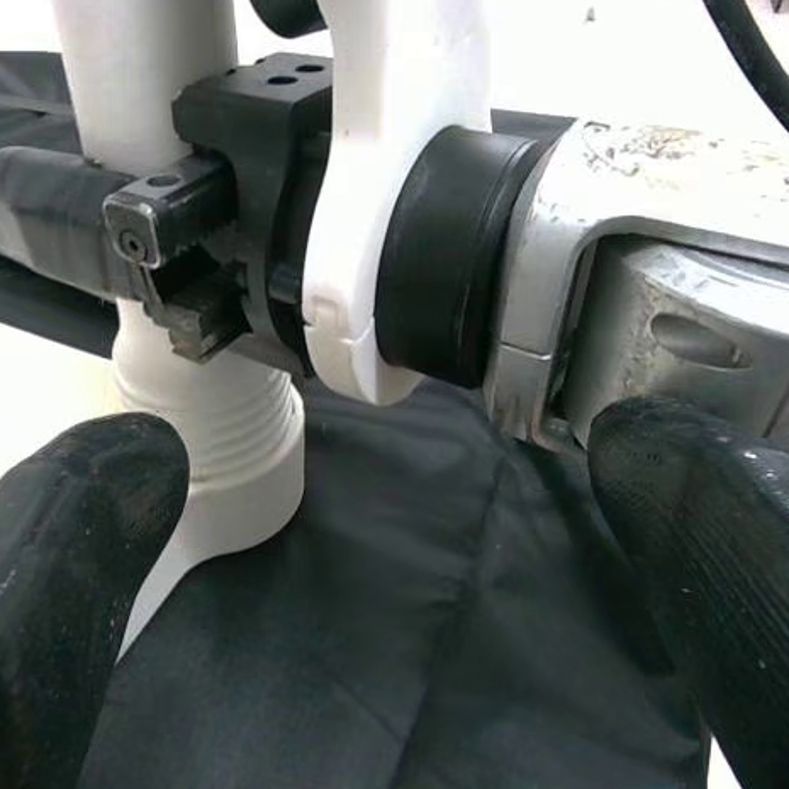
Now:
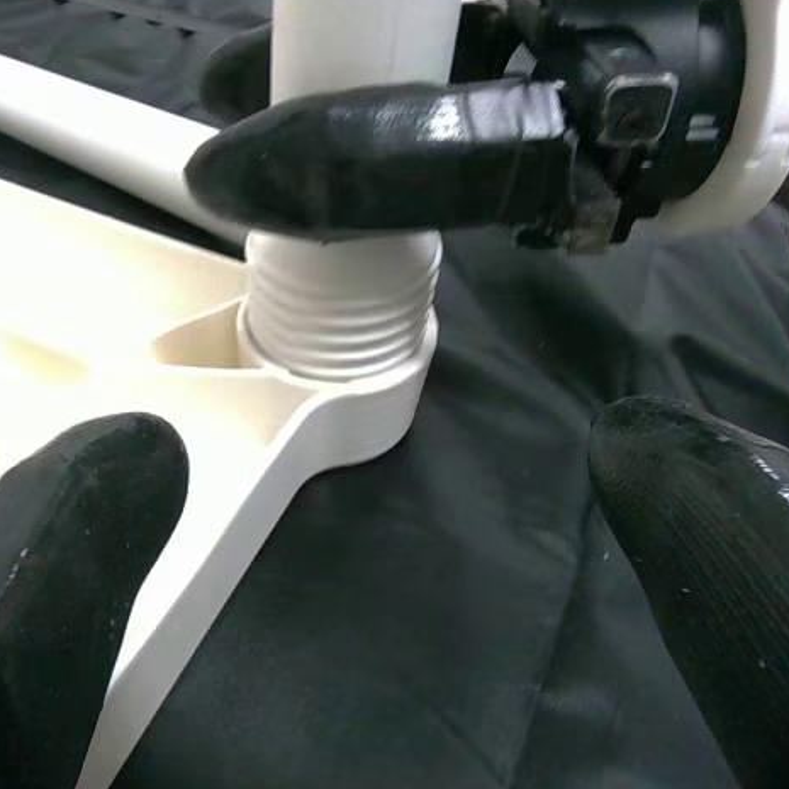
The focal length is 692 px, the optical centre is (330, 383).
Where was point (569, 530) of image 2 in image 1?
hidden
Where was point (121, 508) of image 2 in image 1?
on the gripper
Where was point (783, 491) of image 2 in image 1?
on the gripper
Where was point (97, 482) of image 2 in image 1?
on the gripper
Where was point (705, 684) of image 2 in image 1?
on the gripper
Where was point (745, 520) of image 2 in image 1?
on the gripper
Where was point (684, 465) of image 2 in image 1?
on the gripper
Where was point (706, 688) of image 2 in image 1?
on the gripper
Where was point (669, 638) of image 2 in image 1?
on the gripper
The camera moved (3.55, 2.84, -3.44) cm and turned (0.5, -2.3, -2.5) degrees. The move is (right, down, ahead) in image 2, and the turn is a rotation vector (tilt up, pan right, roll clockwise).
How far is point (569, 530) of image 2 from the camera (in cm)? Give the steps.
Same point in image 1: hidden, so can't triangulate
Depth ≈ 21.2 cm
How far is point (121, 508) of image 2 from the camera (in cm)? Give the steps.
Same point in image 1: it moves with the camera, so can't triangulate
Depth ≈ 7.9 cm
